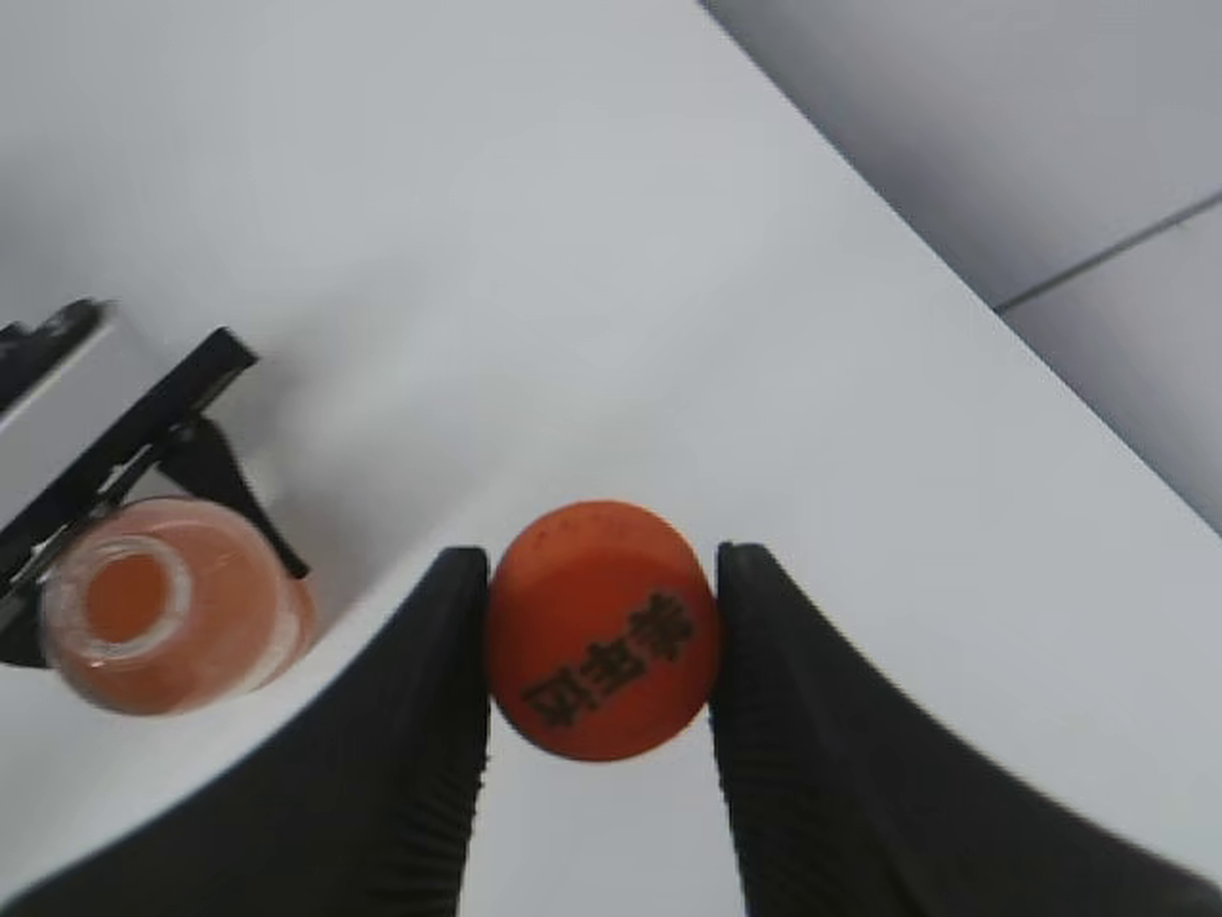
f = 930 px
direction to move the bottle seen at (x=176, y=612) to reach the orange cap seen at (x=604, y=635), left or right: right
the depth move for the orange cap seen at (x=604, y=635) to reach the bottle, relative to the camera, is farther
